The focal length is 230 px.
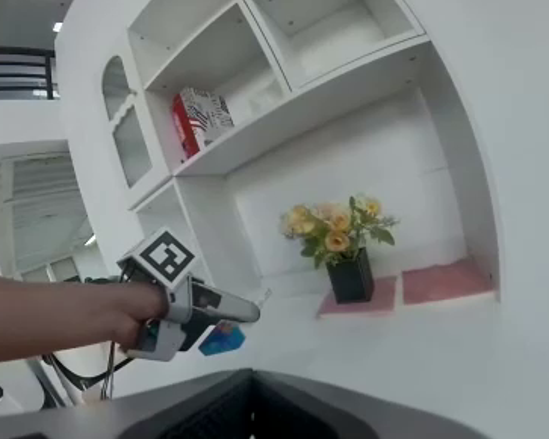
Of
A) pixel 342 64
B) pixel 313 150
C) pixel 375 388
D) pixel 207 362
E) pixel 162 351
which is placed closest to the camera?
pixel 162 351

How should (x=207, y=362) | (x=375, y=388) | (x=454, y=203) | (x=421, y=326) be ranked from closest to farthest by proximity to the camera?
1. (x=375, y=388)
2. (x=421, y=326)
3. (x=207, y=362)
4. (x=454, y=203)

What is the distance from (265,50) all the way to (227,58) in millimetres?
281

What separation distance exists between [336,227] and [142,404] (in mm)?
391

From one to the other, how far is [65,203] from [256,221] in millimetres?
3626

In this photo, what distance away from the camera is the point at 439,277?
0.499 m

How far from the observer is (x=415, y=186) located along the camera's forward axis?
591 millimetres

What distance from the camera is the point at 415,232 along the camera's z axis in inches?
23.71

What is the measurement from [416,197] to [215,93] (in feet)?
2.517

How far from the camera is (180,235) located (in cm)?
92.6

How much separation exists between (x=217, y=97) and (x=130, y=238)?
0.969 m

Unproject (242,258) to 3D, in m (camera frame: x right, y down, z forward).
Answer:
(-0.114, 0.137, 0.805)

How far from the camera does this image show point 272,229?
2.659ft

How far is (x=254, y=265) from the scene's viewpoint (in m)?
0.853

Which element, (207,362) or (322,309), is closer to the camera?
(207,362)

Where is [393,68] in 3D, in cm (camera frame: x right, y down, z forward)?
(25.2, -32.8, 43.4)

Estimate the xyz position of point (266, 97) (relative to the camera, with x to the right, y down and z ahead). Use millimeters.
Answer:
(-16, -301, 548)

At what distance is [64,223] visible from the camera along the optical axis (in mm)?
3342

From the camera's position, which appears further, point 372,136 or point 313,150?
point 313,150

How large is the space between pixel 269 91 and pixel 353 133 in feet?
0.863

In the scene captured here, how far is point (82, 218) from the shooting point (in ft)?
11.916

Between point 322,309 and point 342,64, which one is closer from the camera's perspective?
point 342,64

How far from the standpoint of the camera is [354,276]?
20.63 inches
